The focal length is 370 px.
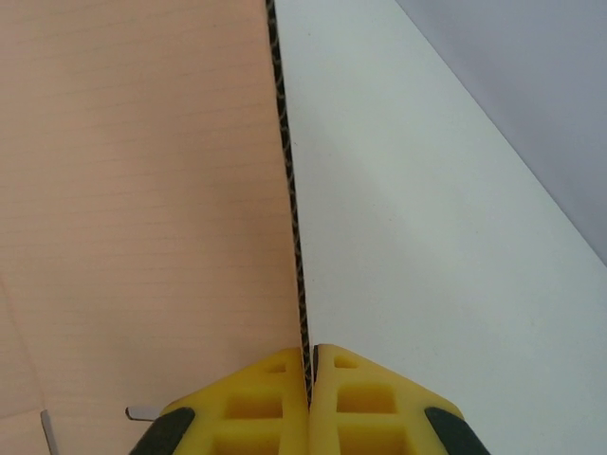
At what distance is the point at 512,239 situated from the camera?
0.357 meters

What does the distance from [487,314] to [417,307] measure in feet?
0.262

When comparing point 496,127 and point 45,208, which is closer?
point 45,208

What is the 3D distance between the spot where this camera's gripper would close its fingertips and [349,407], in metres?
0.023

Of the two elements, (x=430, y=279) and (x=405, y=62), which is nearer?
(x=430, y=279)

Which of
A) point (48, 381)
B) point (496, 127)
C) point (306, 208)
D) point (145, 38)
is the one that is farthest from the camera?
point (496, 127)

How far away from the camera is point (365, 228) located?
267 millimetres

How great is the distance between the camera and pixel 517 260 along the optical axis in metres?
0.350

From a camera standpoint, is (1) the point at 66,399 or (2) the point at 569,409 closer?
(1) the point at 66,399

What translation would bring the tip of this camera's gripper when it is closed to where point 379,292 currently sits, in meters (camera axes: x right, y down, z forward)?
(0.050, 0.009, 0.161)

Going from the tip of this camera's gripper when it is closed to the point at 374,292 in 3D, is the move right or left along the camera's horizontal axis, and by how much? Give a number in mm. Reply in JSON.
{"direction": "right", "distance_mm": 46}

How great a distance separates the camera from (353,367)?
7.9 centimetres

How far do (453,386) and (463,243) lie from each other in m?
0.118

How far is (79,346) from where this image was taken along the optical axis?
0.089 metres

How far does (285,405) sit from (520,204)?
1.299 feet

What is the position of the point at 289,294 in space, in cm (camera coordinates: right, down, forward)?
(-0.3, 1.5, 8.0)

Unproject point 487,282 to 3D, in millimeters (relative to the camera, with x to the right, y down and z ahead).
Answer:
(156, 47, 317)

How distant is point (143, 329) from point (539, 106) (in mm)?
443

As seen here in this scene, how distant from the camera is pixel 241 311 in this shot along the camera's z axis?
3.25 inches

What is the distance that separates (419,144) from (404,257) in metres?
0.114

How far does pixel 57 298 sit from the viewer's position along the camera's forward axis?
3.39 inches

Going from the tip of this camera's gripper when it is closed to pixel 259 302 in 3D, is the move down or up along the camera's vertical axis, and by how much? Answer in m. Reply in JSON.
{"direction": "up", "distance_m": 0.019}

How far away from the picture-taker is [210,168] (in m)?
0.074

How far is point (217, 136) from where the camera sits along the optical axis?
0.073 metres

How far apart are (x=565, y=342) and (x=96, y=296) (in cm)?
40.5

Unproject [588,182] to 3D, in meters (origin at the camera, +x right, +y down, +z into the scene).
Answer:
(0.312, -0.049, 0.404)

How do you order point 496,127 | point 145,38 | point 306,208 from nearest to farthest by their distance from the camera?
1. point 145,38
2. point 306,208
3. point 496,127
